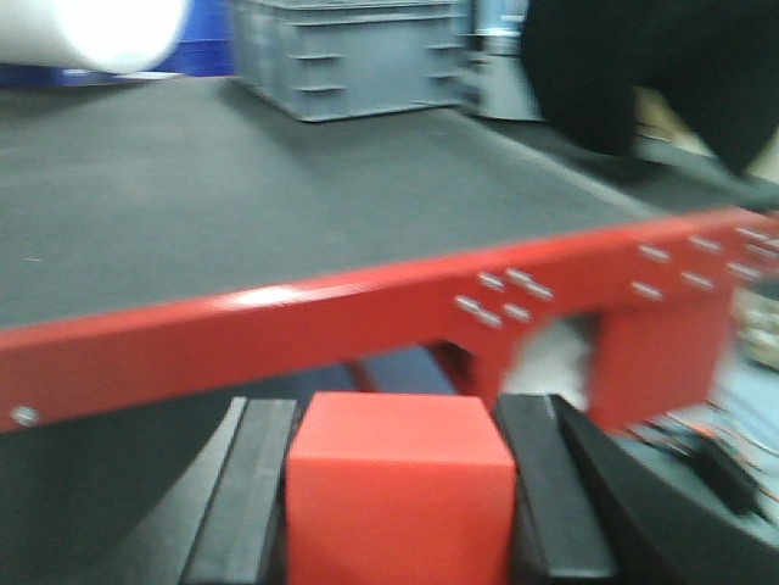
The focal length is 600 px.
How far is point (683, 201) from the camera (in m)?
0.99
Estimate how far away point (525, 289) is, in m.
0.80
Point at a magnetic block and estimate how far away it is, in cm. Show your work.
Pixel: (402, 480)
Edges: (287, 488), (514, 488)
Span in pixels = 514 − 287 = 227 px
Physical span ≈ 3.3 cm
Distance = focal length × physical span ÷ span in pixels = 600 × 3.3 ÷ 227 = 8.7 cm
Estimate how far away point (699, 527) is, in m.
0.07
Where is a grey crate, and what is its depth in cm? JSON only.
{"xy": [329, 61], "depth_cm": 135.2}
